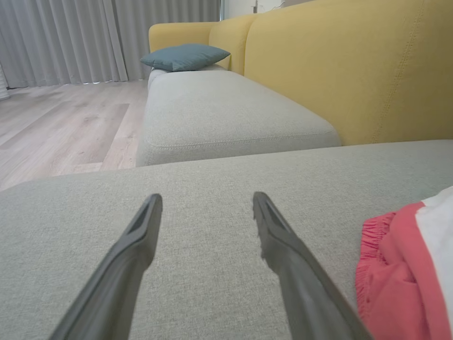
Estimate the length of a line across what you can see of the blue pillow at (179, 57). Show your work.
True size ≈ 66.7 cm
Endpoints: (140, 60), (229, 55)
Apparent size = √((229 - 140)² + (60 - 55)²) = 89 px
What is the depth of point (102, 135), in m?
1.53
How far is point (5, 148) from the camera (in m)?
1.40
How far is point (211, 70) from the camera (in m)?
1.56
